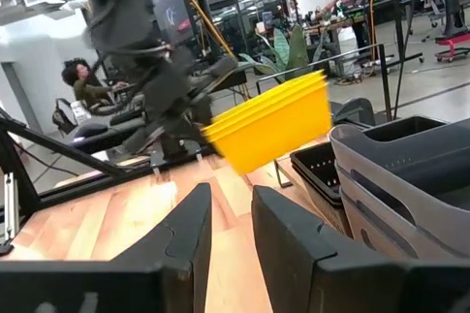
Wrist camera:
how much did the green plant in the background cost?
i can't tell what the plant cost from a photo.

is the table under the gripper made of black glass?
no, it looks like light wood

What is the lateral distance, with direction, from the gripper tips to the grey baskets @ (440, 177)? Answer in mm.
Right 174 millimetres

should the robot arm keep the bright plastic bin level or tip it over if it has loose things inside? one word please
level

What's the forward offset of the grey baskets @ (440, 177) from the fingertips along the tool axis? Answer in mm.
126 millimetres

